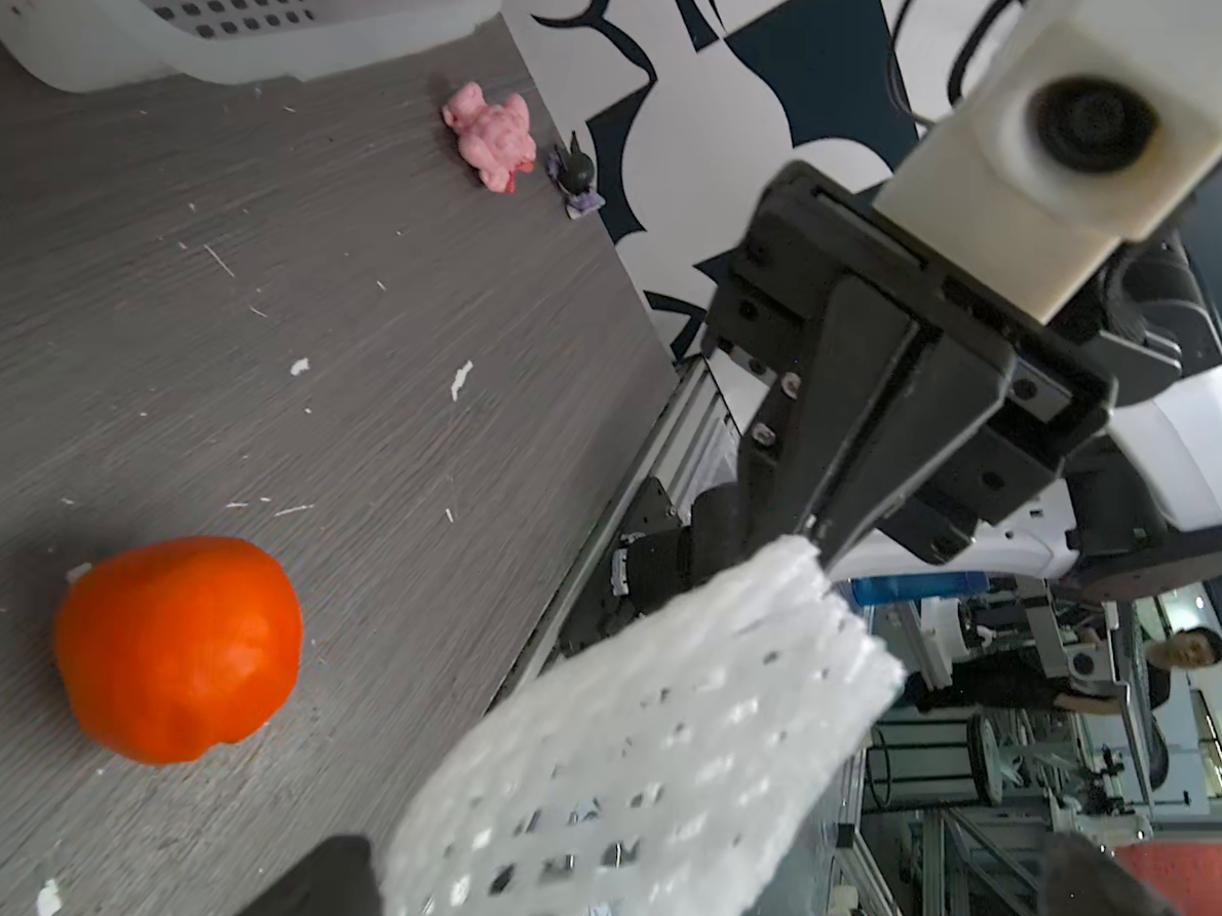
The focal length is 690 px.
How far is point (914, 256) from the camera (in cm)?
16.2
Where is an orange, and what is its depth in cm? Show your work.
Location: (183, 616)
Edge pixels: (149, 546), (215, 745)
Apparent size = √((215 − 149)² + (745 − 546)²) = 210 px
True size ≈ 6.8 cm
Distance = focal length × true size ÷ apparent size = 690 × 6.8 ÷ 210 = 22.3 cm
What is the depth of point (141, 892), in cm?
26.0
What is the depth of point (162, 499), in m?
0.293
